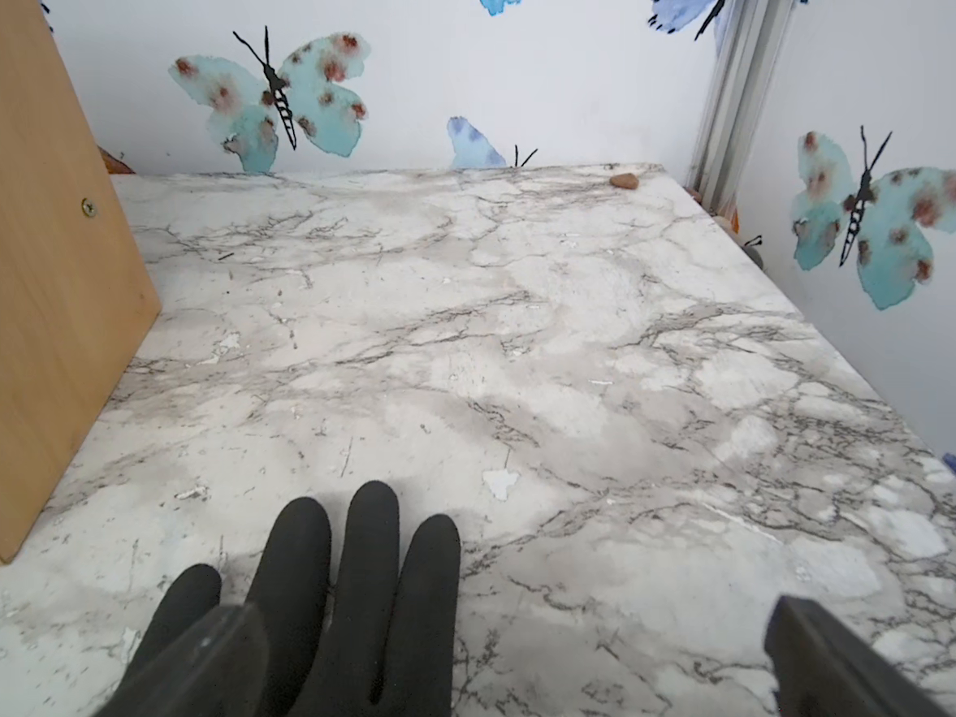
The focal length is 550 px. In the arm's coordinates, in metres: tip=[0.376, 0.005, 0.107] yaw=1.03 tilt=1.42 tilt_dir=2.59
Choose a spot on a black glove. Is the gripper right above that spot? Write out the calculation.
Black glove: at (339, 602)
Where the gripper would land: below the picture
Gap right in the picture ≈ -0.046 m
Gap up in the picture ≈ 0.045 m
Picture right, in the arm's axes = (cos(yaw), sin(yaw)) = (cos(1.03), sin(1.03)) = (0.515, 0.857)
Picture up, in the arm's axes = (-sin(yaw), cos(yaw)) = (-0.857, 0.515)
Move = gap right × picture right + gap up × picture up = -0.046 × (0.515, 0.857) + 0.045 × (-0.857, 0.515) = (-0.062, -0.016) m
Target = tip + move = (0.376, 0.005) + (-0.062, -0.016) = (0.314, -0.011) m
Distance to move = √((-0.062)² + (-0.016)²) = 0.064 m
Lined up (within 0.02 m)? 0.064 ≥ 0.02, so no
